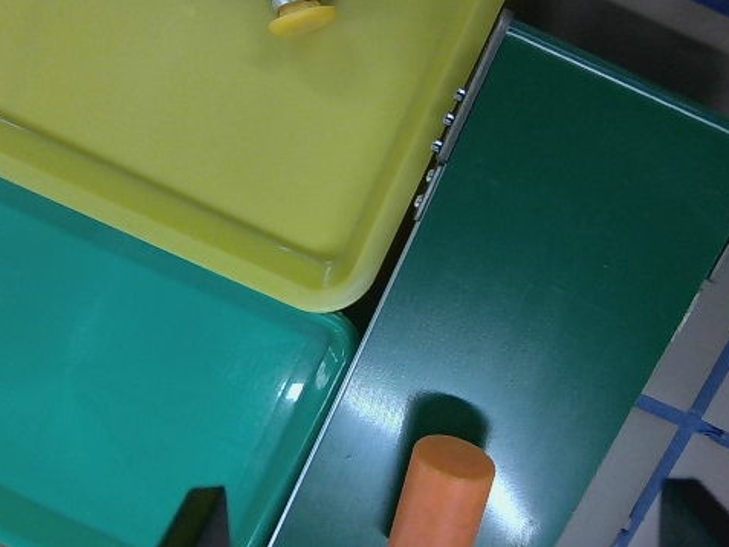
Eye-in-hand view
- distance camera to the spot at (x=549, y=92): 35.5 cm
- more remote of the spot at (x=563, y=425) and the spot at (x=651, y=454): the spot at (x=651, y=454)
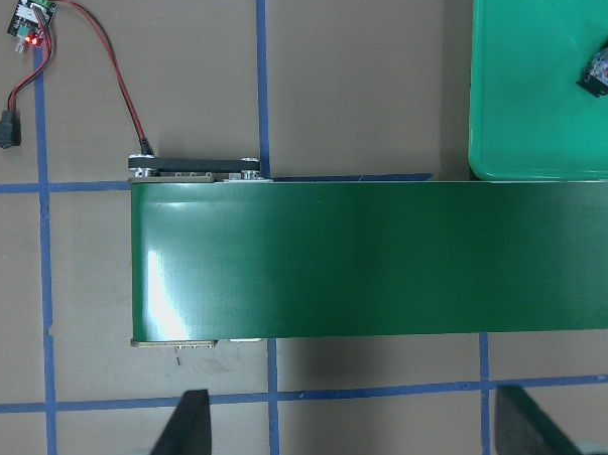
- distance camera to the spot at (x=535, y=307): 45.5 cm
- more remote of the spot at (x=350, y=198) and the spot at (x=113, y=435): the spot at (x=113, y=435)
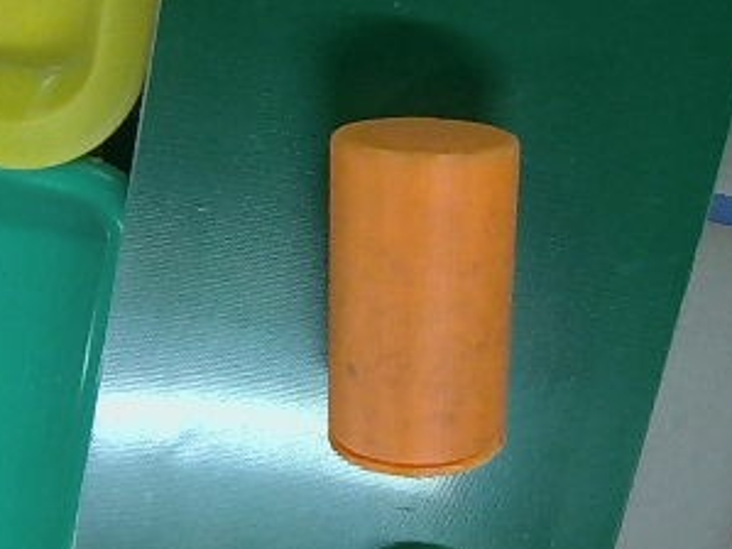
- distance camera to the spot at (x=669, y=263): 30.1 cm
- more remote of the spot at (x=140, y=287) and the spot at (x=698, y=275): the spot at (x=698, y=275)
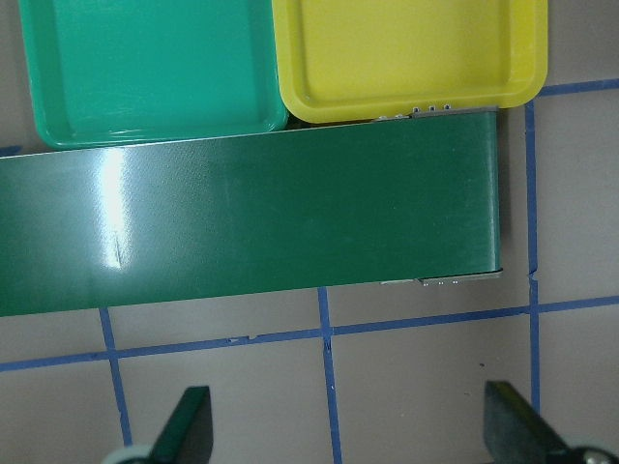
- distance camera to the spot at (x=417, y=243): 42.6 cm
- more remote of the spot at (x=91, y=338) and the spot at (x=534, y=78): the spot at (x=91, y=338)
